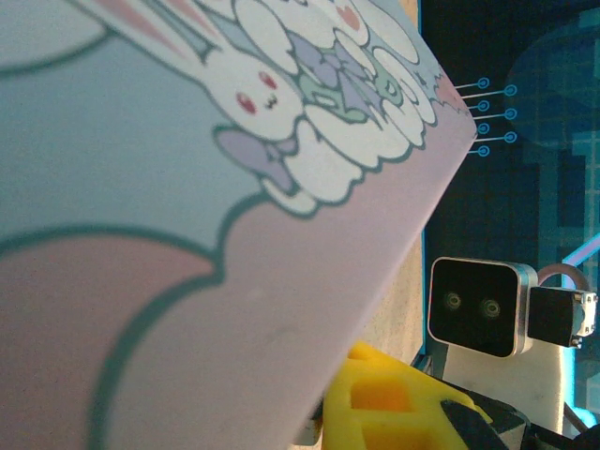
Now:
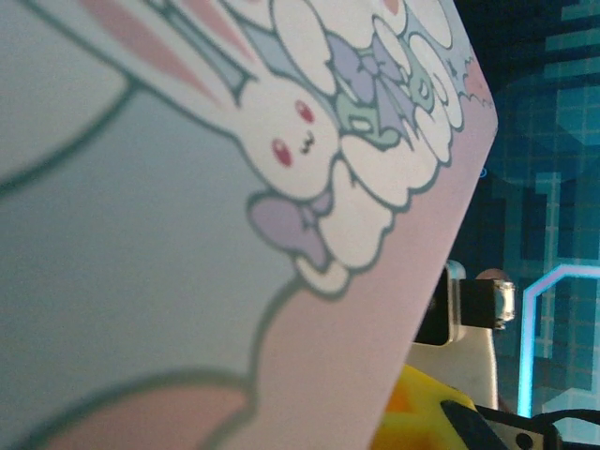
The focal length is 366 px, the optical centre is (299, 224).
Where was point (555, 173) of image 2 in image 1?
[594, 132]
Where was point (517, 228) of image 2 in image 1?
[552, 194]
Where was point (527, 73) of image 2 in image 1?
[559, 24]
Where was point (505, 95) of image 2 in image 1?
[535, 51]
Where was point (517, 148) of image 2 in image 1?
[550, 108]
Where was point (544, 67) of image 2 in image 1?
[579, 16]
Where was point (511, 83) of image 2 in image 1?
[541, 38]
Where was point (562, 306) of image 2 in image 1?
out of view
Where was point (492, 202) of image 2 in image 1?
[524, 168]
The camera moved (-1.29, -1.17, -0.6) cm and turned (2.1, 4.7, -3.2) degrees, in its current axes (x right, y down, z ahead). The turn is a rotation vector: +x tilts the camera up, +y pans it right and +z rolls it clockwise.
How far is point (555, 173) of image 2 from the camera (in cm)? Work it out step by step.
Match in image 1: (594, 132)
Lens distortion: small
With the camera's turn undone = (594, 132) rotated by (-2.1, -4.7, 3.2) degrees = (549, 166)
Disparity in y = 166 - 173 = -7 px, too small to triangulate
Depth by eye ≈ 57.3 cm
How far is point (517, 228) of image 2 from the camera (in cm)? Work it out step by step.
Match in image 1: (552, 194)
Lens distortion: small
With the camera's turn undone = (552, 194) rotated by (-2.1, -4.7, 3.2) degrees = (510, 221)
Disparity in x = 510 - 517 = -7 px, too small to triangulate
Depth by eye ≈ 59.8 cm
